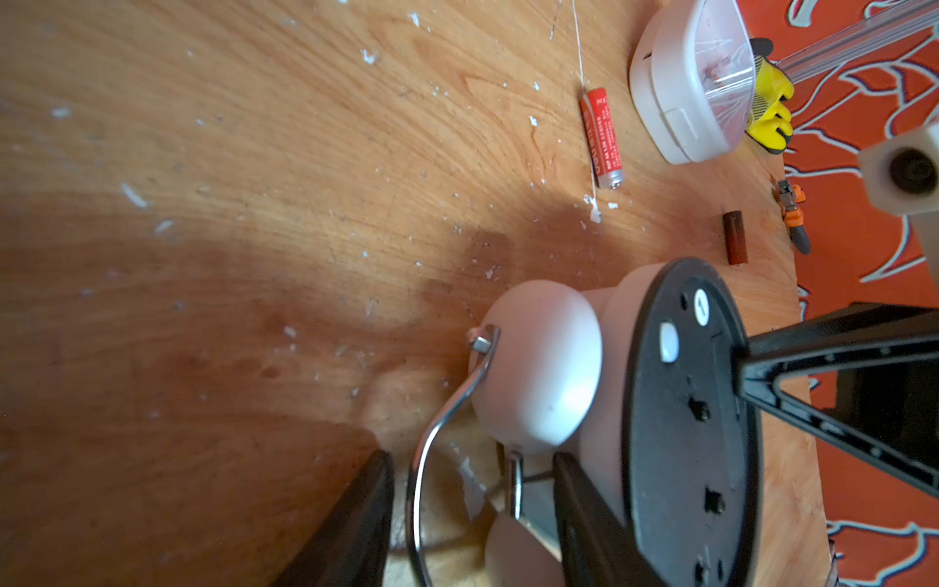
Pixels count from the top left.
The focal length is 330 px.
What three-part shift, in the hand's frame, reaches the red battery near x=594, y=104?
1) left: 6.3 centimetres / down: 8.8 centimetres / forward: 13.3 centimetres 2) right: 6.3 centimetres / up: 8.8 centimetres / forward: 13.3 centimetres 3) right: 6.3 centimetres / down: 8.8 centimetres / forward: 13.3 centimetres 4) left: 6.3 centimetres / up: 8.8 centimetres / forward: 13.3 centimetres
2)
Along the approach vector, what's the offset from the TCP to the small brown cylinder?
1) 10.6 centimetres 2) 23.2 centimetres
2)
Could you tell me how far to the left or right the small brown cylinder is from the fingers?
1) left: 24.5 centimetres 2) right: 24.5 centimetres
2)
